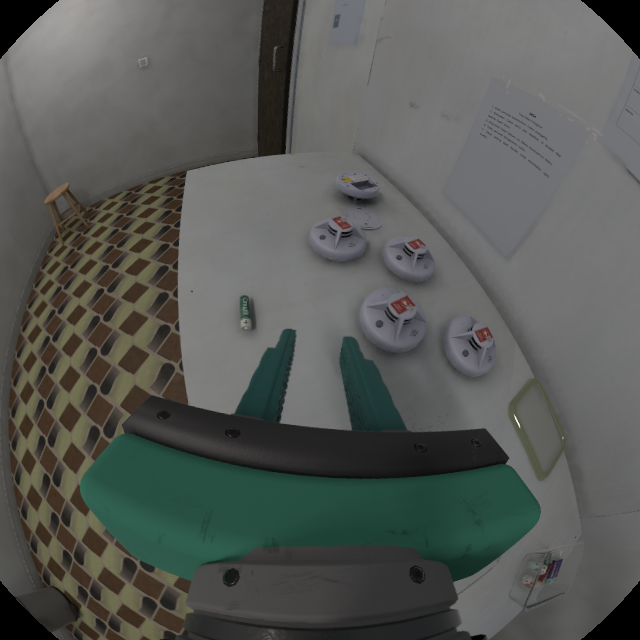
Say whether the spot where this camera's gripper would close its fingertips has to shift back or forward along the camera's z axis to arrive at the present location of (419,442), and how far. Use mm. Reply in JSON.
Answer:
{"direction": "back", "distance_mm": 137}

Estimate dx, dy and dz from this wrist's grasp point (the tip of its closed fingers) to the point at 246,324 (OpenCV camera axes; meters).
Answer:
(-0.092, -0.016, 0.099)

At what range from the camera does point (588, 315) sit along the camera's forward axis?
229 mm

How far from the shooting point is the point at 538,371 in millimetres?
344

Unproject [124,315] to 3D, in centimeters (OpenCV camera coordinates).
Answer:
(-108.9, -2.5, 108.9)

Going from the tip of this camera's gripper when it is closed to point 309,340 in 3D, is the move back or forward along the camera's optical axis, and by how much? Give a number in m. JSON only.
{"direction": "forward", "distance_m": 0.113}

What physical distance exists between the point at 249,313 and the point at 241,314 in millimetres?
11

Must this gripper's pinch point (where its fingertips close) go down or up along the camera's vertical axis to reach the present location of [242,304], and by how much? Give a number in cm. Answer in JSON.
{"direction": "up", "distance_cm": 4.2}

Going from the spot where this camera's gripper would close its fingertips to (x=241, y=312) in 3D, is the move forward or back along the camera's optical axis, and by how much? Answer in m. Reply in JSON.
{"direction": "forward", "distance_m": 0.108}

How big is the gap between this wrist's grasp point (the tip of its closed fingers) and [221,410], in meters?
0.149

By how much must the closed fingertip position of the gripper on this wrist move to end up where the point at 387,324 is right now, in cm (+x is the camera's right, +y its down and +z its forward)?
(8.8, -1.6, 10.5)

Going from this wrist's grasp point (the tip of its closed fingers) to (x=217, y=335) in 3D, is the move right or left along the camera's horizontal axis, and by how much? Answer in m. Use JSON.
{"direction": "left", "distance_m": 0.133}

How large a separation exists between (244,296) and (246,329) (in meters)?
0.048

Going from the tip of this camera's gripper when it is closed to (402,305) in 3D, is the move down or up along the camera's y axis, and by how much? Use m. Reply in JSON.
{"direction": "up", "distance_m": 0.040}

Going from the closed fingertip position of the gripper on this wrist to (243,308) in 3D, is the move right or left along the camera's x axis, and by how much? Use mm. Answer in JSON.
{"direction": "left", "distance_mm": 99}

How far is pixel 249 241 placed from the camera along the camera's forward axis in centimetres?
40.4

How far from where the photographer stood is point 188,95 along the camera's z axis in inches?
51.98

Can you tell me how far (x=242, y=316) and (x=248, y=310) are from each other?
12mm

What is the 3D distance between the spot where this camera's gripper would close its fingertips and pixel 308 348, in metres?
0.109

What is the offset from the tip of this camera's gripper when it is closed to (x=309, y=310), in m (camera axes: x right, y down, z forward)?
(-0.013, -0.035, 0.137)
